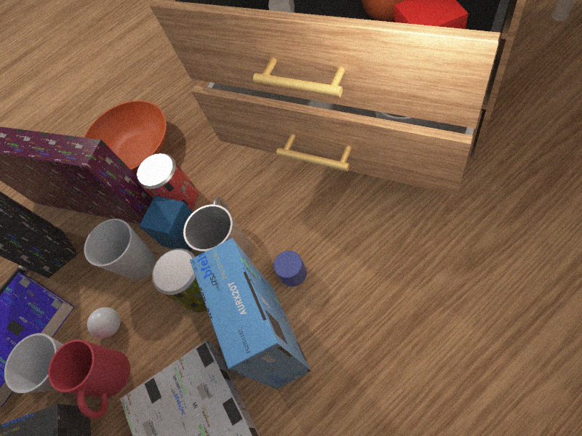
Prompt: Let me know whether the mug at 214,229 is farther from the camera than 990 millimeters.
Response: no

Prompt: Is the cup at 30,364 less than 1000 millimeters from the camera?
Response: yes

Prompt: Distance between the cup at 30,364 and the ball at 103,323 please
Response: 132 millimeters

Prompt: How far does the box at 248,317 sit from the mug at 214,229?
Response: 295 millimeters

